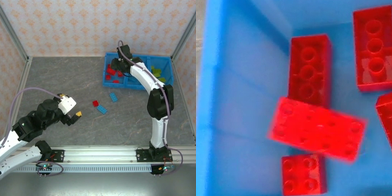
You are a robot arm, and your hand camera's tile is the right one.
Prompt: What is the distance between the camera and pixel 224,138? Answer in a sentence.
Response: Measured from the camera, pixel 224,138 is 7.0 in away.

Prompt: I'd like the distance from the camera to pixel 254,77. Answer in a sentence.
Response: Along the camera's viewing axis, pixel 254,77 is 8.5 in out.

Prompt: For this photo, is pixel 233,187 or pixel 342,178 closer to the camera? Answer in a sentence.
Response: Checking pixel 233,187 against pixel 342,178, the one with less depth is pixel 233,187.

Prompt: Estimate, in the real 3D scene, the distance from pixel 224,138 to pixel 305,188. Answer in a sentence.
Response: The estimated distance from pixel 305,188 to pixel 224,138 is 3.4 in.

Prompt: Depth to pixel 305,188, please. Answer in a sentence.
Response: Pixel 305,188 appears at a camera distance of 9.0 in.

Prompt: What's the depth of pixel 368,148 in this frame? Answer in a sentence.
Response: The depth of pixel 368,148 is 9.4 in.

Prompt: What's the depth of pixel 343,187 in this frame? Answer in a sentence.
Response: Pixel 343,187 lies at roughly 9.4 in from the camera.

